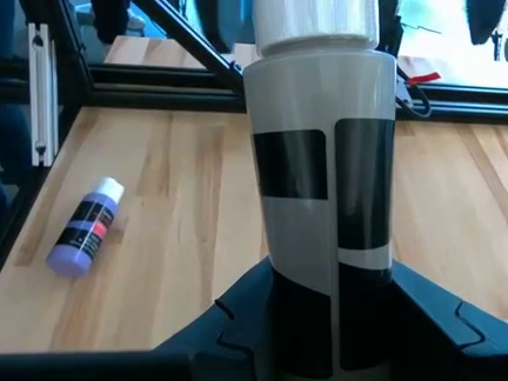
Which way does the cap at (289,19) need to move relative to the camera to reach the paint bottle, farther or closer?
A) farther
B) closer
A
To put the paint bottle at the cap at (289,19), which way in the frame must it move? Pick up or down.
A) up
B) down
A
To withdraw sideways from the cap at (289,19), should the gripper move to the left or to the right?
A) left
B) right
B
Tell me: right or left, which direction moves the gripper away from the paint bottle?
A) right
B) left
A
